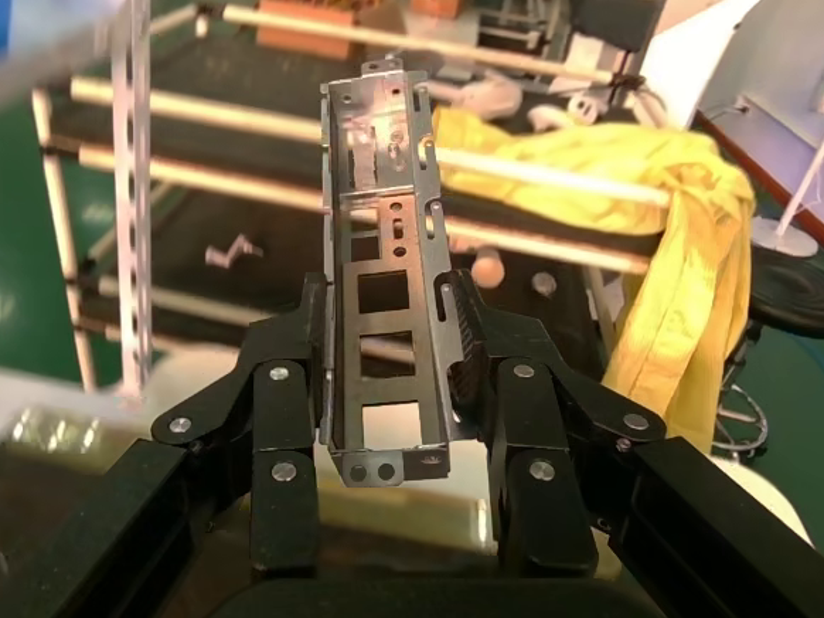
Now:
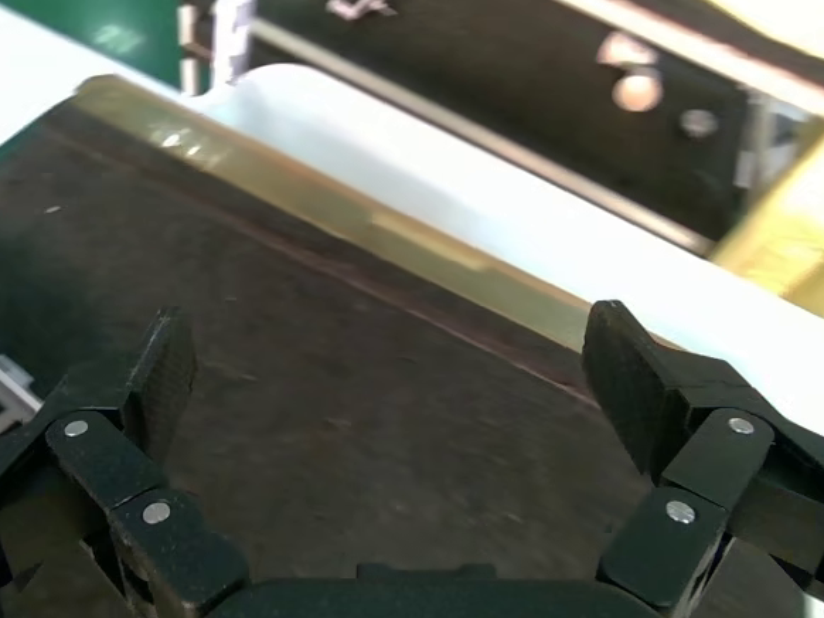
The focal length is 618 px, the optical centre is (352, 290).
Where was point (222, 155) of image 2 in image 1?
hidden
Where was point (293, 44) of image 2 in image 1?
[184, 302]
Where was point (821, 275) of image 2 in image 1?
[685, 394]
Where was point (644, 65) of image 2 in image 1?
[484, 248]
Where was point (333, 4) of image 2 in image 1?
[210, 257]
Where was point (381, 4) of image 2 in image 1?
[250, 246]
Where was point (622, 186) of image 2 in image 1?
hidden
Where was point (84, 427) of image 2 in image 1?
on the gripper
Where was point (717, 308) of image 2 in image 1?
hidden
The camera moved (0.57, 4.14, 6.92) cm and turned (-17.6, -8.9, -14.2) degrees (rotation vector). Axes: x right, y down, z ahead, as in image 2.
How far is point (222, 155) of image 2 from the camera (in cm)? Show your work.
In image 1: hidden, so can't triangulate
Estimated depth ≈ 40.5 cm
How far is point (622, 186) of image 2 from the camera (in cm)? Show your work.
In image 1: hidden, so can't triangulate
Estimated depth ≈ 116.1 cm
